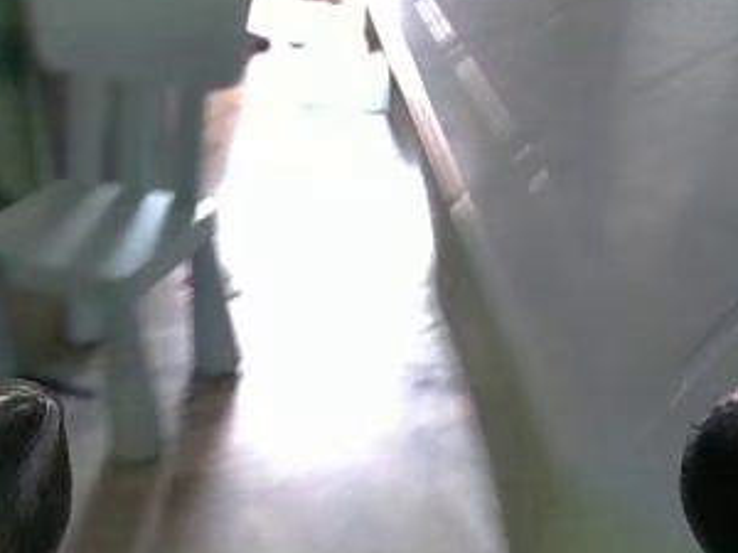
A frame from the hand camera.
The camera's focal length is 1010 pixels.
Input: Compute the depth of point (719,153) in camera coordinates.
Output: It's about 40.5cm away.
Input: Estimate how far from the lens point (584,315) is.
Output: The depth is 27.1cm.
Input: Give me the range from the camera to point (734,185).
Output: I'd say 37.3cm.
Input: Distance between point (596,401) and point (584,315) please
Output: I'd say 4.4cm.
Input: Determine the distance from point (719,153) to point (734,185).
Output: It's about 3.6cm.
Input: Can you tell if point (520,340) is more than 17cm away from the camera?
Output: yes
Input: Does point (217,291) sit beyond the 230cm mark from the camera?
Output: no
